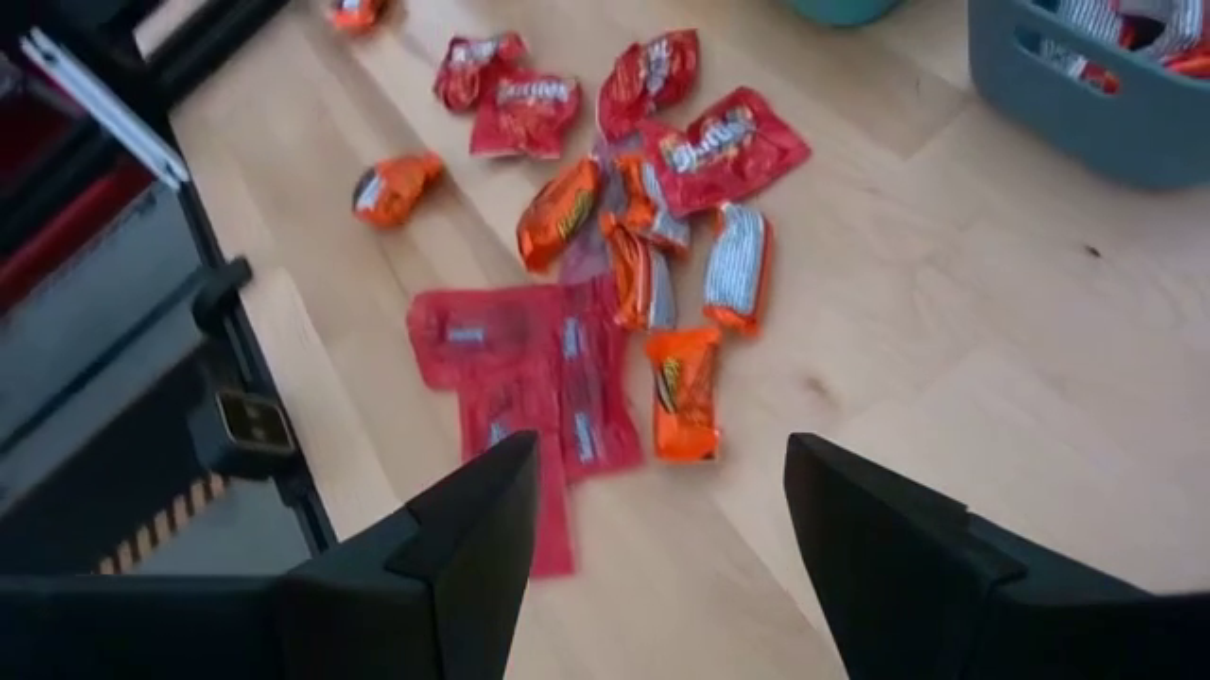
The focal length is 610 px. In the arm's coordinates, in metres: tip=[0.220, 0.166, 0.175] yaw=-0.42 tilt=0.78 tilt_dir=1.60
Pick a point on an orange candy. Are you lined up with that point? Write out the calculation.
Orange candy: pixel (683, 350)
Where the gripper would land if lowered straight down: (798, 509)
Gap right in the picture ≈ -0.046 m
Gap up in the picture ≈ 0.076 m
Picture right, in the arm's axes = (cos(yaw), sin(yaw)) = (cos(-0.42), sin(-0.42)) = (0.913, -0.408)
Picture up, in the arm's axes = (-sin(yaw), cos(yaw)) = (0.408, 0.913)
Move = gap right * picture right + gap up * picture up = -0.046 * (0.913, -0.408) + 0.076 * (0.408, 0.913) = (-0.011, 0.088) m
Target = tip + move = (0.220, 0.166) + (-0.011, 0.088) = (0.209, 0.254) m
Distance to move = sqrt((-0.011)^2 + 0.088^2) = 0.089 m
Lined up (within 0.02 m)? 0.089 >= 0.02, so no
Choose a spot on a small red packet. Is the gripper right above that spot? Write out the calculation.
Small red packet: pixel (721, 159)
Where the gripper would land if lowered straight down: (798, 509)
Gap right in the picture ≈ -0.023 m
Gap up in the picture ≈ 0.184 m
Picture right, in the arm's axes = (cos(yaw), sin(yaw)) = (cos(-0.42), sin(-0.42)) = (0.913, -0.408)
Picture up, in the arm's axes = (-sin(yaw), cos(yaw)) = (0.408, 0.913)
Move = gap right * picture right + gap up * picture up = -0.023 * (0.913, -0.408) + 0.184 * (0.408, 0.913) = (0.054, 0.177) m
Target = tip + move = (0.220, 0.166) + (0.054, 0.177) = (0.274, 0.343) m
Distance to move = sqrt(0.054^2 + 0.177^2) = 0.185 m
Lined up (within 0.02 m)? 0.185 >= 0.02, so no
